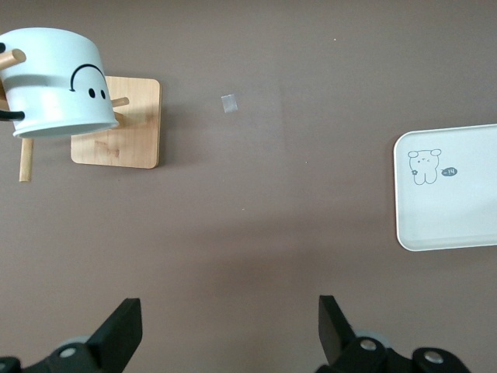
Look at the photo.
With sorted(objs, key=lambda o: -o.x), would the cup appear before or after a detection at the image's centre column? after
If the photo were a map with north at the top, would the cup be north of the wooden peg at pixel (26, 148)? yes
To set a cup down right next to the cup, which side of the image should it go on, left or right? left
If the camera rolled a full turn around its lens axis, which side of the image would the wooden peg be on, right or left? left
